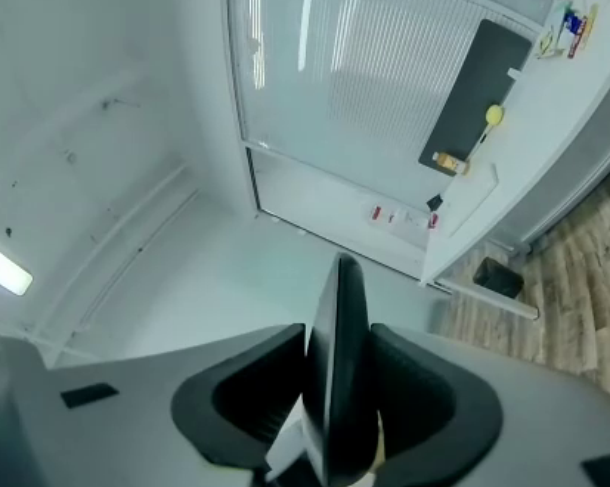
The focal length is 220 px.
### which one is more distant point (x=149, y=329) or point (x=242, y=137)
Point (x=149, y=329).

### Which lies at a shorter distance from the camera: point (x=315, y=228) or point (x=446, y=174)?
Point (x=446, y=174).

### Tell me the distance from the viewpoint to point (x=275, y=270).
Roughly 2.16 metres.

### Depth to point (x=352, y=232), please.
Roughly 2.38 metres.

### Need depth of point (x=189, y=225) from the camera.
Roughly 2.44 metres.

